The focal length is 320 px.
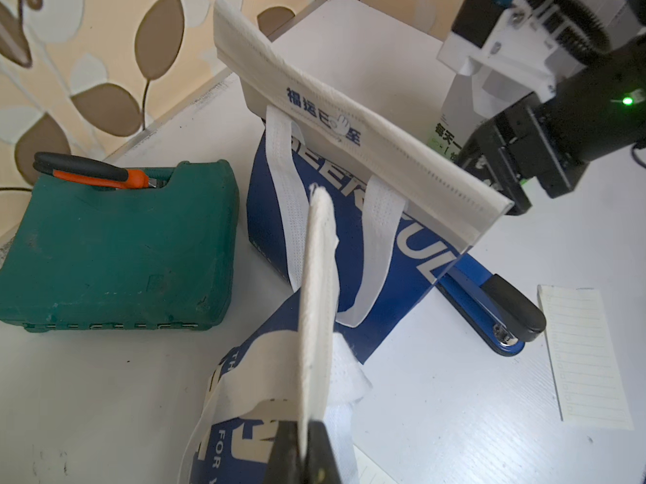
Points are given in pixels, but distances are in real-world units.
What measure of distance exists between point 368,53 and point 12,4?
0.486 m

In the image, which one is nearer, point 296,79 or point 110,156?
point 296,79

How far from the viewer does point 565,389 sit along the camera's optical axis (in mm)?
350

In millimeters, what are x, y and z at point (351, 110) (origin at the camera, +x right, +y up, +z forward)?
(12, 58, 158)

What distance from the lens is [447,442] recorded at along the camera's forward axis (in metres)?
0.322

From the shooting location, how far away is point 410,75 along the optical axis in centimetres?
56.6

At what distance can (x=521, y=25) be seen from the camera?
26.8cm

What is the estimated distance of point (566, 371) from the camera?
0.359m

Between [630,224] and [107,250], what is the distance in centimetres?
64.0

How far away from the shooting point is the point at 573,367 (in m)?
0.361

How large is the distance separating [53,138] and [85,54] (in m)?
0.110

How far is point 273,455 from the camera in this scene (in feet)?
0.248

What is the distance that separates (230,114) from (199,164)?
6.11 inches

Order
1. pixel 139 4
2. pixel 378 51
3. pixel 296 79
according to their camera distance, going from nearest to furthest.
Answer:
pixel 296 79 → pixel 139 4 → pixel 378 51

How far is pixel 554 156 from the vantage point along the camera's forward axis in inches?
9.66

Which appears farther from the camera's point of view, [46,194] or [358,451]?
[46,194]

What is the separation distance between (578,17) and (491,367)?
0.297 metres

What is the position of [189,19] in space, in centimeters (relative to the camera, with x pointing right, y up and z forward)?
(-20.1, 30.9, 48.1)

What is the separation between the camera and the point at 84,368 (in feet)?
1.084

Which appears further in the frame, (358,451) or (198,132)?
(198,132)

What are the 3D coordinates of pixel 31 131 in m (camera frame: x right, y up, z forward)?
(-0.365, 0.129, 0.385)

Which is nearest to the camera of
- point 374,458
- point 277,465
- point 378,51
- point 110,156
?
point 277,465

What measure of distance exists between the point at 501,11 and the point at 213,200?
309 mm
